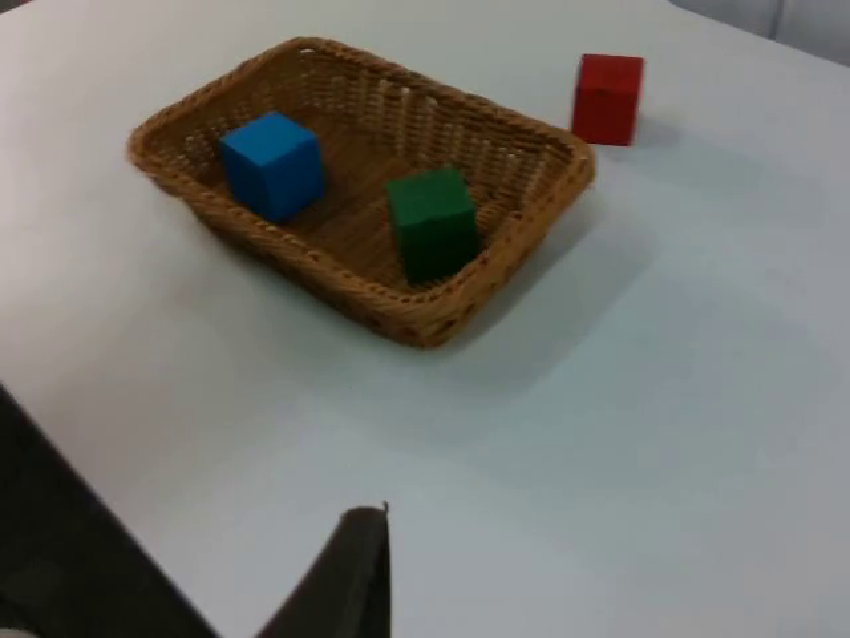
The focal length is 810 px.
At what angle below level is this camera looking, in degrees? 47°.
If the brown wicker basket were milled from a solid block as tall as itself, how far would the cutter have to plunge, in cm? 5.7 cm.
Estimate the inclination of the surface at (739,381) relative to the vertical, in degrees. 90°.
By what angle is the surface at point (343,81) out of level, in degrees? 72°.
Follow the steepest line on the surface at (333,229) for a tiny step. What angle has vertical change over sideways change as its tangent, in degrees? 1°.
